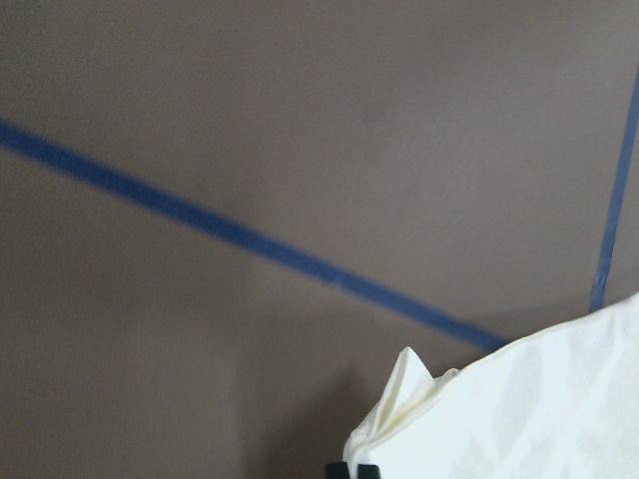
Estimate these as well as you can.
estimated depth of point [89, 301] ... 197 mm
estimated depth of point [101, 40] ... 210 mm
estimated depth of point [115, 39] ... 212 mm
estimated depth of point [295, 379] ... 222 mm
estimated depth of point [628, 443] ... 278 mm
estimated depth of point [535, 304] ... 272 mm
